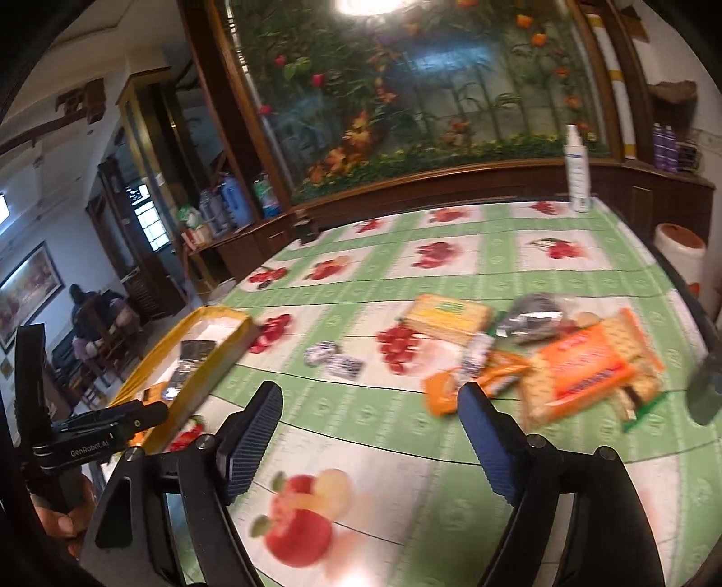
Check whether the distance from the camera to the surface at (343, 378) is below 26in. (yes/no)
Yes
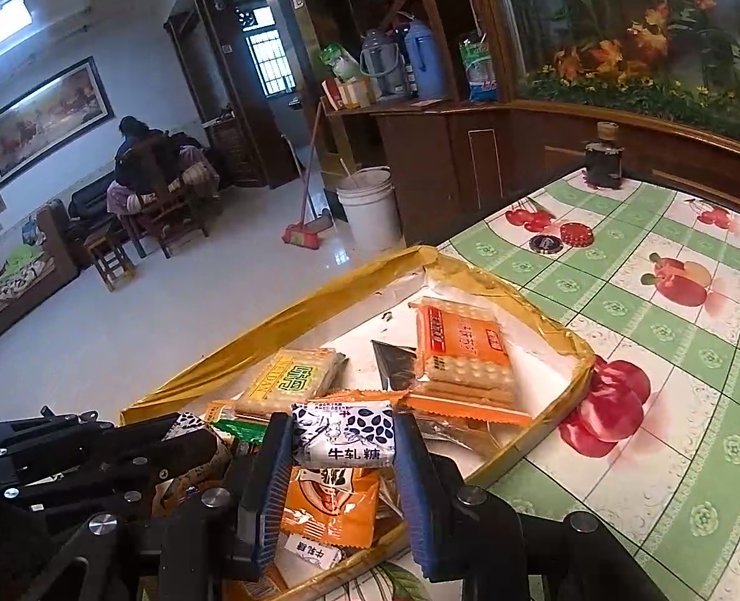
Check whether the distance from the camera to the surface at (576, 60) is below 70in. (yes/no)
Yes
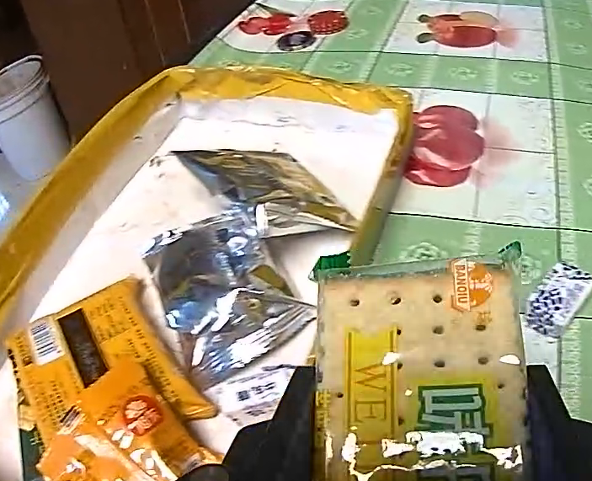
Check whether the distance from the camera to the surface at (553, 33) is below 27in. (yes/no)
Yes
